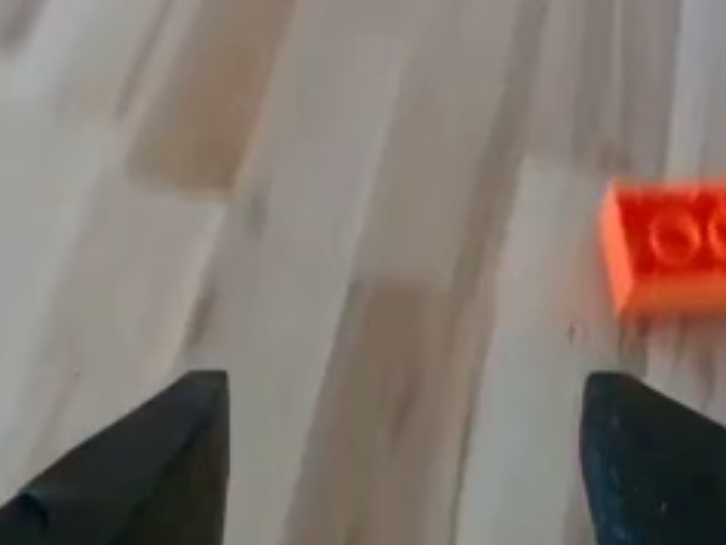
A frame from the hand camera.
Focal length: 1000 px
What distance is the spot at pixel x=228, y=41 from the camera at?
A. 34.3 cm B. 73.4 cm
=> A. 34.3 cm
Less than 64 cm between the lens and the spot at pixel x=543, y=35?
A. Yes B. No
=> A. Yes
Does the gap between the lens and the spot at pixel x=261, y=7 exceed 20 cm?
A. Yes B. No
=> A. Yes
how far away is the spot at pixel x=194, y=160 from the spot at pixel x=261, y=7
A. 0.9 cm B. 6.7 cm C. 3.4 cm D. 1.7 cm
=> B. 6.7 cm
Let me know the depth of the spot at pixel x=292, y=307.
A. 45.5 cm B. 29.5 cm
=> B. 29.5 cm
Tell me if the spot at pixel x=53, y=304 is nearer to the camera than 20 cm.
A. Yes B. No
=> B. No
